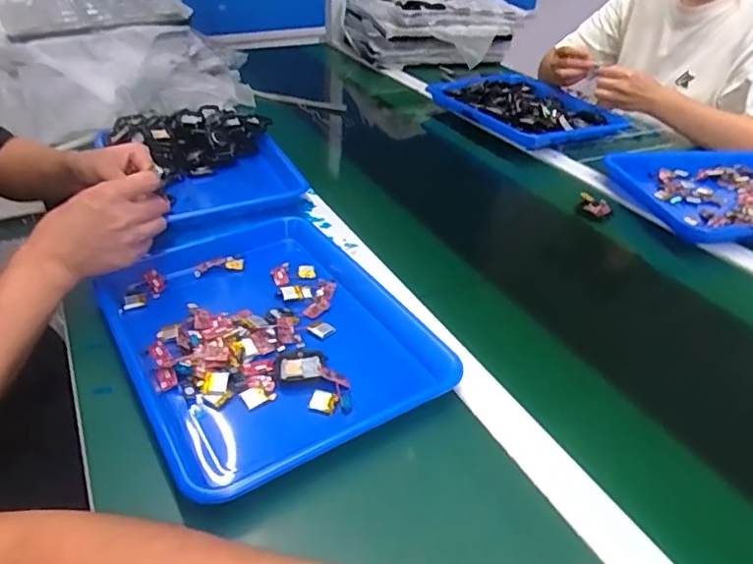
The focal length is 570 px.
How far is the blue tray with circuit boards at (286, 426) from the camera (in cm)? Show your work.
Endpoints: (171, 477), (455, 353)
True span ≈ 29.8 cm
Span in pixels = √((455 − 171)² + (477 − 353)²) = 310 px
Distance from the camera = focal length × true span / span in pixels = 570 × 29.8 / 310 = 54.8 cm
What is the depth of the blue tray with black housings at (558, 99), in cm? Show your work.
Endpoints: (427, 88), (629, 127)
True span ≈ 37.9 cm
Span in pixels = √((629 − 427)² + (127 − 88)²) = 206 px
Distance from the camera = focal length × true span / span in pixels = 570 × 37.9 / 206 = 104.9 cm
